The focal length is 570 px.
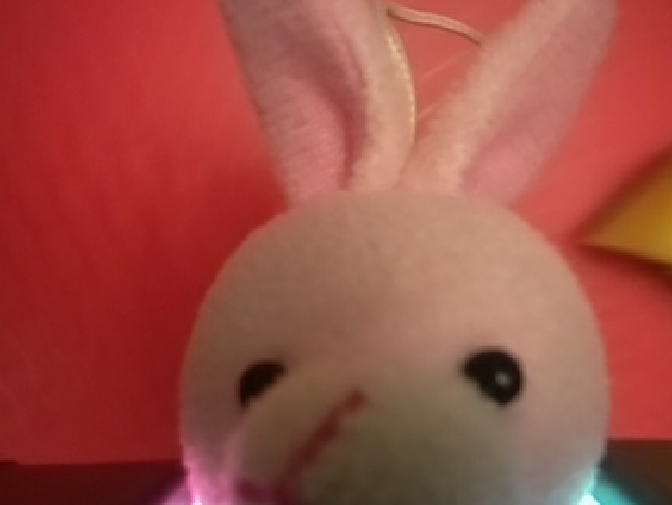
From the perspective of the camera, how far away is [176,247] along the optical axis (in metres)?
0.157

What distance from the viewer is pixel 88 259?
15.5 centimetres

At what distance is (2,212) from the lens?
5.98 inches

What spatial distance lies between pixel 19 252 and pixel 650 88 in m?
0.184

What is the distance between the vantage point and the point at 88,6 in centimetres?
14.7

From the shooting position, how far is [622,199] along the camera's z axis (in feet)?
0.529

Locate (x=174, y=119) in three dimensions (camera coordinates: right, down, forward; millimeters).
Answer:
(-42, -35, 153)

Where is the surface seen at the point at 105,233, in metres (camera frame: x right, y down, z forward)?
(-0.062, -0.005, 0.155)

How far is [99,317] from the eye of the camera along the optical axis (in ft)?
0.515

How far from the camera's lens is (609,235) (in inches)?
6.25

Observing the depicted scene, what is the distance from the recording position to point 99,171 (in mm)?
153

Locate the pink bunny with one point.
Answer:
(392, 423)

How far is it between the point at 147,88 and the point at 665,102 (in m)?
0.147

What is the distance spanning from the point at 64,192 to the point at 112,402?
5.9cm

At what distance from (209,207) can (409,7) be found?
0.249 ft
